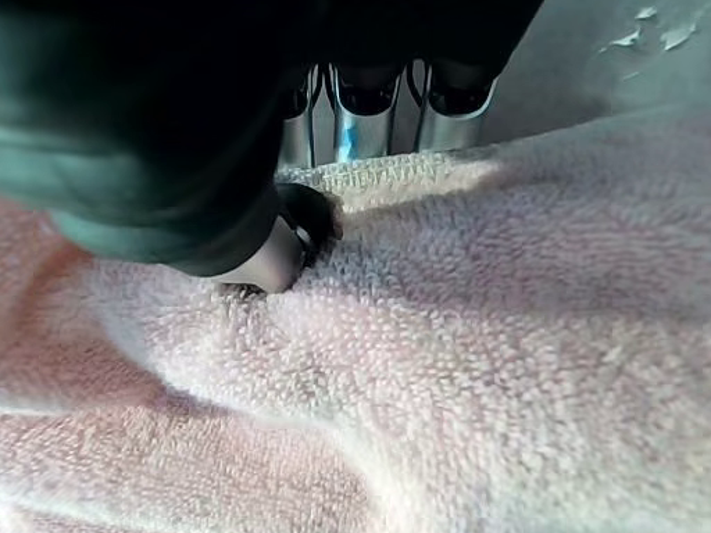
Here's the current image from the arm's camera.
Distance of point 421,70 relative to point 483,65? I need it in cm. Leave out the unit. -> 3.9
Determine whether point 421,70 or point 281,501 is closer to the camera. -> point 281,501
From the viewpoint of this shot, is point 483,65 under 5.4 cm away? Write 1 for yes and 0 for no. -> 0
Estimate the distance from the camera to point 465,75. I need it in cm. Leave out the unit. -> 10.4
